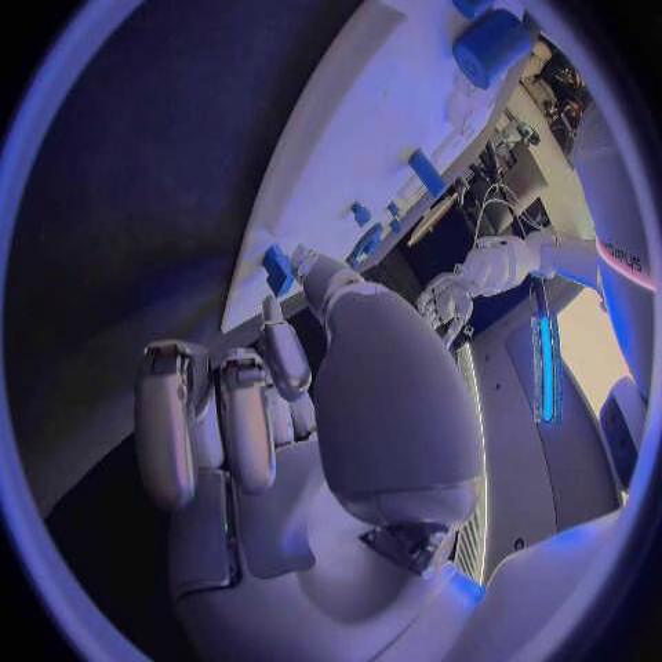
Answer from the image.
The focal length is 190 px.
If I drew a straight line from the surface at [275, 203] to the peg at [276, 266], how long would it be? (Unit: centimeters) 4.3
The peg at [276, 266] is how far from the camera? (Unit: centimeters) 12.2
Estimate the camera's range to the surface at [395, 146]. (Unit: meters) 0.097
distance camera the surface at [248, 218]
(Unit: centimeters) 9.5
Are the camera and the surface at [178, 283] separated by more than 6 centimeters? Yep
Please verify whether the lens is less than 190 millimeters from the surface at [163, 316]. Yep
